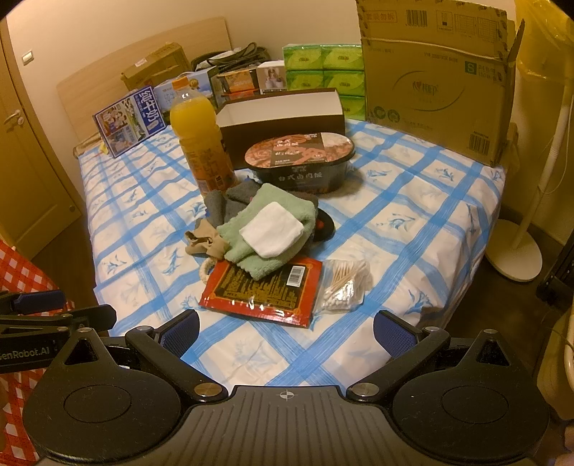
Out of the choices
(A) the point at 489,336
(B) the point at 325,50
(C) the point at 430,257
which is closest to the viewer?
(A) the point at 489,336

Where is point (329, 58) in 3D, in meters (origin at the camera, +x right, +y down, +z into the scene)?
(0.131, -0.568, 0.649)

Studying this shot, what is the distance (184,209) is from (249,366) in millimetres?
384

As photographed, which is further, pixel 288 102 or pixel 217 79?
pixel 217 79

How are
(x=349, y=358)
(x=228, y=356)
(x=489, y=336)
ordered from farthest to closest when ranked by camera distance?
1. (x=228, y=356)
2. (x=349, y=358)
3. (x=489, y=336)

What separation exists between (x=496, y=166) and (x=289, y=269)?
1.927 feet

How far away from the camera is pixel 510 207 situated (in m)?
0.91

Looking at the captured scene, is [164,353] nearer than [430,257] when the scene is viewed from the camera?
Yes

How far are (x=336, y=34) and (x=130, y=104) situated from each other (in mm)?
1083

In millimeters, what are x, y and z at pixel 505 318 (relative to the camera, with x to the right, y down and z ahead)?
(784, 253, 697)

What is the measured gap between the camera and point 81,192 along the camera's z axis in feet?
4.99

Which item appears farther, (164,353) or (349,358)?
(349,358)

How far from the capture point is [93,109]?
1245 mm

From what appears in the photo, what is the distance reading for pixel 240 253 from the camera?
393 millimetres

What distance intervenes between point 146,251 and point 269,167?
0.949ft

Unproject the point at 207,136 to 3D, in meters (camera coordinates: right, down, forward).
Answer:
(-0.147, -0.209, 0.459)

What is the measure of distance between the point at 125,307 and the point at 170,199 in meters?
0.30

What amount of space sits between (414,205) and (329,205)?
162 millimetres

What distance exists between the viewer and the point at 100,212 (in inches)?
24.92

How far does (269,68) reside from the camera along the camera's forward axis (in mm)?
781

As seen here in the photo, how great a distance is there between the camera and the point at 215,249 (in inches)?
16.15

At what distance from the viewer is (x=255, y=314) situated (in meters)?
0.34

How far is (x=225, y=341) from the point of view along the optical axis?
0.33 metres
